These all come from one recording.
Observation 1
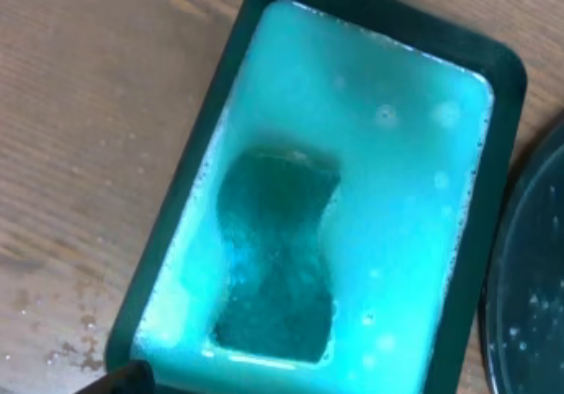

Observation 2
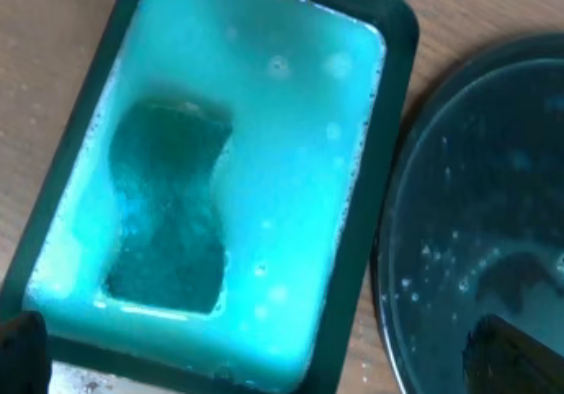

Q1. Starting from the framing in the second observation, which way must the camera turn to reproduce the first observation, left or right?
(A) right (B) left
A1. B

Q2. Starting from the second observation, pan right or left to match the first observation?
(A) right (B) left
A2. B

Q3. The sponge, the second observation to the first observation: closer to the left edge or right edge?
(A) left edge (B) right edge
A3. B

